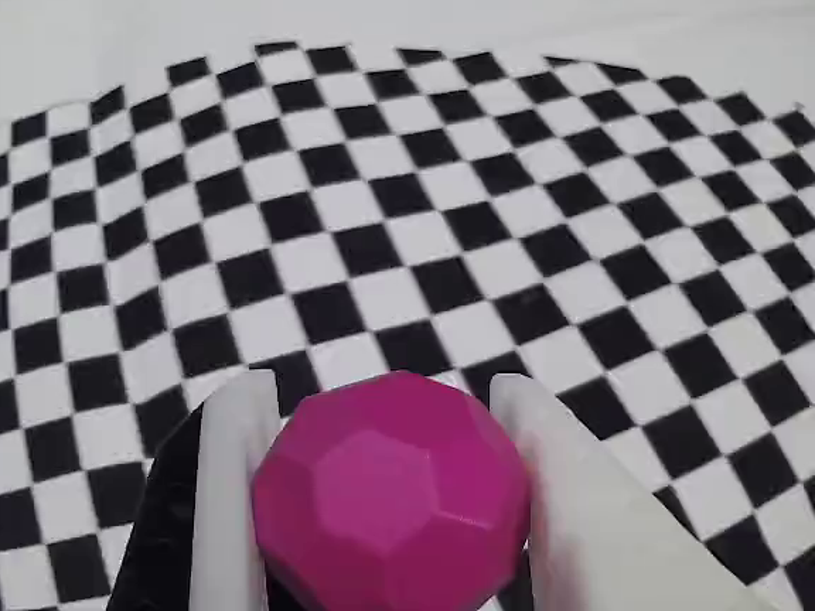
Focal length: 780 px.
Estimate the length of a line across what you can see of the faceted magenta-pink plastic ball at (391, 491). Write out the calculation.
Real span ≈ 3.3 cm
Endpoints: (252, 491), (528, 491)
Apparent span = 528 − 252 = 276 px
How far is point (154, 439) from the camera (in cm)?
21.3
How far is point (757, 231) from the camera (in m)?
0.263
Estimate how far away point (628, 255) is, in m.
0.255
